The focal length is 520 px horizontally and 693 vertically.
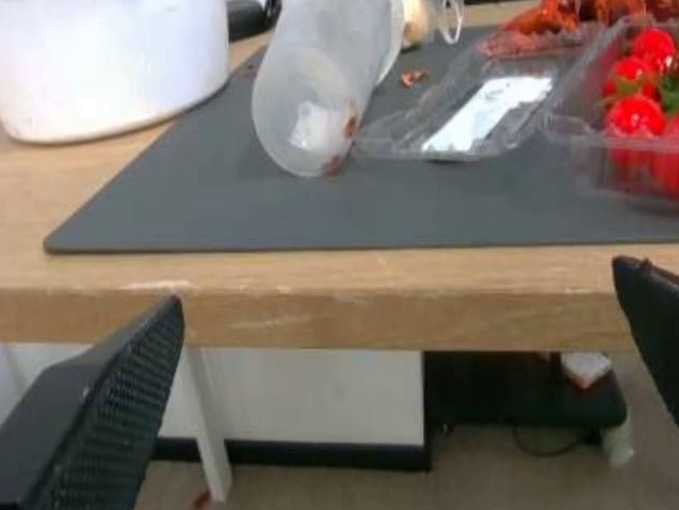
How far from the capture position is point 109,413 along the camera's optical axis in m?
0.09

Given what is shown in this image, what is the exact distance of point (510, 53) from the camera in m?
0.42

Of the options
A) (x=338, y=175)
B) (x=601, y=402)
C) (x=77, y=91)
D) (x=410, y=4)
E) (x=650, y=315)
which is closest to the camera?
(x=650, y=315)

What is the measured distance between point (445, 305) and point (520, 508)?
100.9cm

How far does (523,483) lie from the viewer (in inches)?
43.77

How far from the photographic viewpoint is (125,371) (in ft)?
0.30

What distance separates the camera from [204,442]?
1.12m

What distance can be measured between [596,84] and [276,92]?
0.587 feet

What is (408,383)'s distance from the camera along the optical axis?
106.9 centimetres

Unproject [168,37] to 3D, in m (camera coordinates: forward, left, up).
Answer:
(0.388, 0.125, 0.120)

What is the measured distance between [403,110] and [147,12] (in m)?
0.19

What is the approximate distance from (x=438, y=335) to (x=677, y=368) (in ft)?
0.37

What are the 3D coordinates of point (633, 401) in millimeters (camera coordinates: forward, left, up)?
(1255, -722, -270)

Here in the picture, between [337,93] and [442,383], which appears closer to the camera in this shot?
[337,93]

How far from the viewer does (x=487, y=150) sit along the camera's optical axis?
0.26 m

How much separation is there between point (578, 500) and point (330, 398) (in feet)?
1.76

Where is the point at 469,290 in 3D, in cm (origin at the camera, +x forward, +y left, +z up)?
(19.9, -5.0, -1.0)

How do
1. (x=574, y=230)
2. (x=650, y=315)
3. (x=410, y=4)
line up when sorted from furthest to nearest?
(x=410, y=4) > (x=574, y=230) > (x=650, y=315)

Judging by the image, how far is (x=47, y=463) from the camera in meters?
0.07

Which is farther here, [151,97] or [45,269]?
[151,97]

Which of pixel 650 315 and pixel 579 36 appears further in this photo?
pixel 579 36

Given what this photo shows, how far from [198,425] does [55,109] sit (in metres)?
0.82

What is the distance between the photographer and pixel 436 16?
50.9 centimetres
